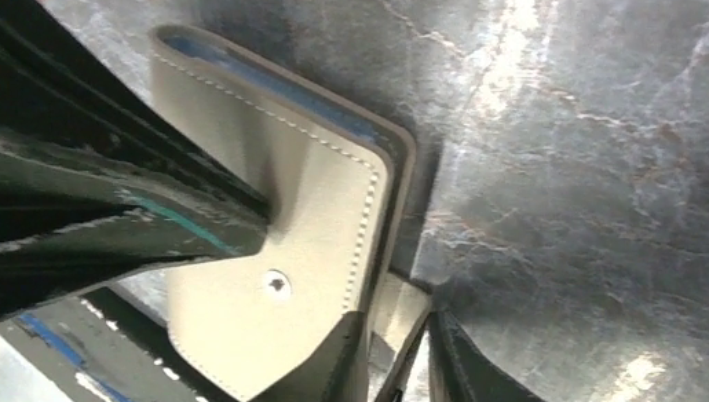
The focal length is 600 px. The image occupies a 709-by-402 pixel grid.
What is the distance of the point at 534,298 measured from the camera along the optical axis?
5.16 inches

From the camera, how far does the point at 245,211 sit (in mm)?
142

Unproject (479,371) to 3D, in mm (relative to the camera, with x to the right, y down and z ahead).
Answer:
(21, 29, 98)

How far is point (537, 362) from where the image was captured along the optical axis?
138 millimetres

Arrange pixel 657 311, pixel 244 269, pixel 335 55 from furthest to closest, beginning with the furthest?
1. pixel 244 269
2. pixel 335 55
3. pixel 657 311

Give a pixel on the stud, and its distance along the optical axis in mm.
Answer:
(276, 282), 168 mm

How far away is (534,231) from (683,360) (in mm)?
40

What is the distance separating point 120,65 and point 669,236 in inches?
6.47

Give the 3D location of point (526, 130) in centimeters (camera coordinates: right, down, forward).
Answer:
(3.4, -1.4, 11.6)

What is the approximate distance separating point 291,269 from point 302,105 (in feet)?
0.152

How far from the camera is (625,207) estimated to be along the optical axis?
0.359 ft

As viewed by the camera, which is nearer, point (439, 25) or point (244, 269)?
point (439, 25)

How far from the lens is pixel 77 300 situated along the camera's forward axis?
12.04 inches

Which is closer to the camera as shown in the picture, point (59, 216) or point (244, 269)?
point (59, 216)

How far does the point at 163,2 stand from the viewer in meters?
0.169

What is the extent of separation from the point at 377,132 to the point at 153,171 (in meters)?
0.047

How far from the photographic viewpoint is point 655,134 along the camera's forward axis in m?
0.101

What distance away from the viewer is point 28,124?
0.306 ft
